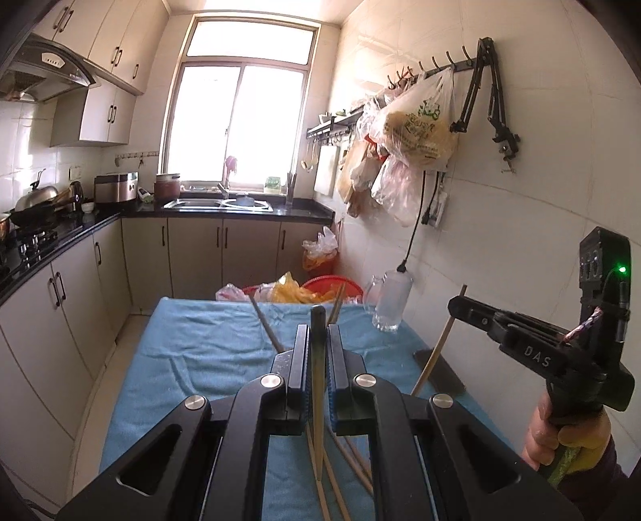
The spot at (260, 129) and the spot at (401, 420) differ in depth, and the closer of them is the spot at (401, 420).
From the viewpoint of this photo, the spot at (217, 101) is 165.8cm away.
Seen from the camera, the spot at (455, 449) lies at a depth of 4.4cm.
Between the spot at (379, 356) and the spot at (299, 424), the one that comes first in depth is the spot at (299, 424).
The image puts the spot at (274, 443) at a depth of 29.9cm.
